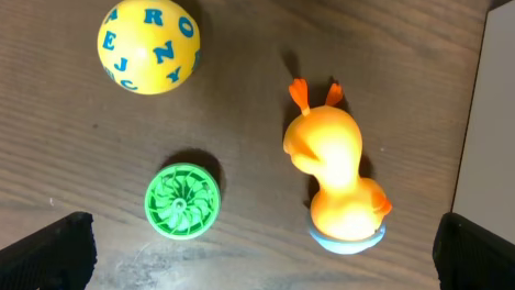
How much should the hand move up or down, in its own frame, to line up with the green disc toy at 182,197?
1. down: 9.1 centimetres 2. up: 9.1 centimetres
1. down: 9.1 centimetres

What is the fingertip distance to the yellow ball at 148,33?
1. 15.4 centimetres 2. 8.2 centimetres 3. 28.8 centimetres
1. 15.4 centimetres

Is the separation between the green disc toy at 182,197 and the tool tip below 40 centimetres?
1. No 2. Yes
2. Yes

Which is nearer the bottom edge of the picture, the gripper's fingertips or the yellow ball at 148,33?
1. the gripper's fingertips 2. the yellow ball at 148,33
1. the gripper's fingertips

